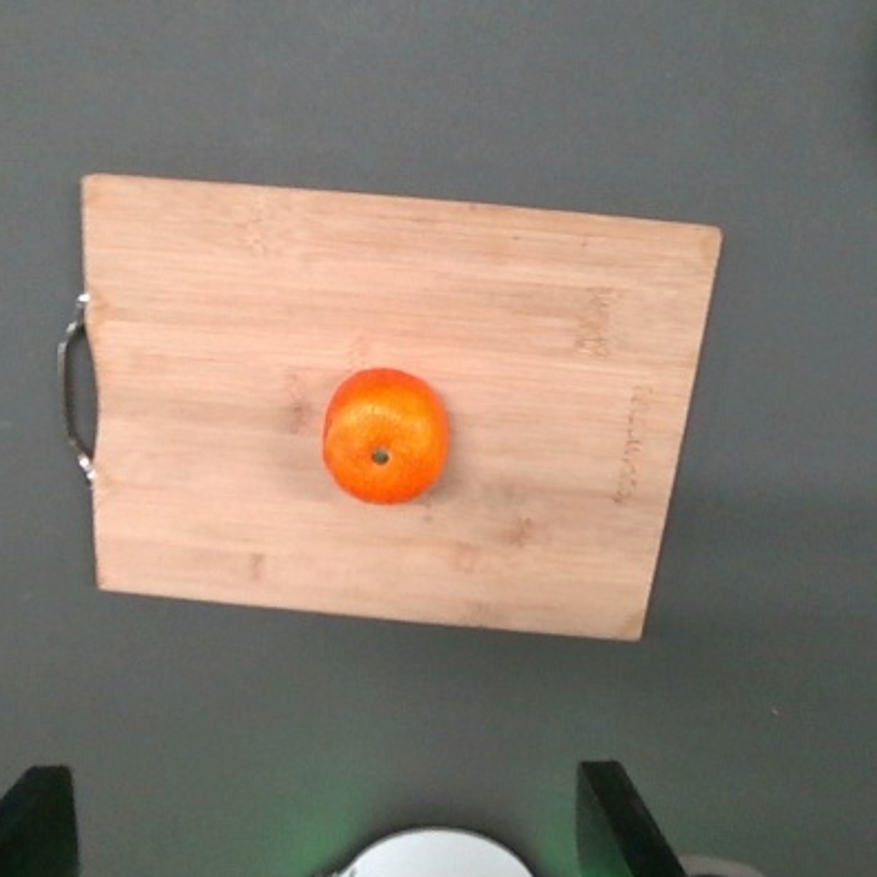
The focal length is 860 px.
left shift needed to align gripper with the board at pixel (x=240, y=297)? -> Yes
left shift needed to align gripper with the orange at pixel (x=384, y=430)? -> No
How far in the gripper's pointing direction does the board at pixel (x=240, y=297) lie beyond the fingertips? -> The board at pixel (x=240, y=297) is 30.7 cm ahead.
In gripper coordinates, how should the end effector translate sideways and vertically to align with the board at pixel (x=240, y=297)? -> It's 6.6 cm to the left and 14.1 cm up in the gripper's frame.
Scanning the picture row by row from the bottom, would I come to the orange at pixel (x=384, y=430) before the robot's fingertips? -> No.
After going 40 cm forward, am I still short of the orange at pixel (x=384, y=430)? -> No
